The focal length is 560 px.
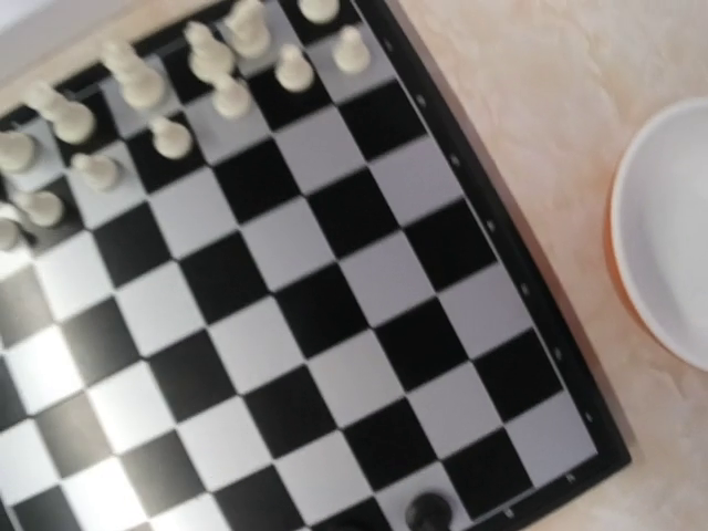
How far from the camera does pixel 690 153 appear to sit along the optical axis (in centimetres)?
23.4

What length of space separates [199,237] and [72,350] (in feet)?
0.25

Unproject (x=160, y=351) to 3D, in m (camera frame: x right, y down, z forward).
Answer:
(-0.081, 0.037, 0.237)

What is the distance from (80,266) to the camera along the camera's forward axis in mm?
241

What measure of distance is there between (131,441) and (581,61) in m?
0.29

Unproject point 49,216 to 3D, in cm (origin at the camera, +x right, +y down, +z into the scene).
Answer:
(-13.6, -2.3, 23.9)

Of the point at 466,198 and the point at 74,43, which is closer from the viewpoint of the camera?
the point at 466,198

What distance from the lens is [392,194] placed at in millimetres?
246

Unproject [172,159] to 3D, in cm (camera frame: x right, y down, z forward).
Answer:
(-8.0, -4.8, 24.7)

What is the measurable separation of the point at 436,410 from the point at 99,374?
14.8cm

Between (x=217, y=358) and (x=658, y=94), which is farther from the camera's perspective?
(x=658, y=94)

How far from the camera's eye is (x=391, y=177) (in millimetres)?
247

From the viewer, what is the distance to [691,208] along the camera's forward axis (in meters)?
0.25

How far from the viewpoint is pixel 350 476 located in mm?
231

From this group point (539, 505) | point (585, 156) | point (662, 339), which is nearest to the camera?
point (662, 339)

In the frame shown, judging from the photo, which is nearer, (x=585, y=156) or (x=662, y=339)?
(x=662, y=339)

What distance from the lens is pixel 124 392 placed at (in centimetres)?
23.5

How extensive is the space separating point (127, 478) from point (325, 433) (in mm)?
90

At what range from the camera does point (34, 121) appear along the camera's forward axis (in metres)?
0.25

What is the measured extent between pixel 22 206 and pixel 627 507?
0.31 meters

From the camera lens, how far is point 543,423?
234 millimetres

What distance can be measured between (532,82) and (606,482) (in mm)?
200

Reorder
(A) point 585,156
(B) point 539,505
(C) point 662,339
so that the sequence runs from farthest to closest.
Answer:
(A) point 585,156 > (B) point 539,505 > (C) point 662,339
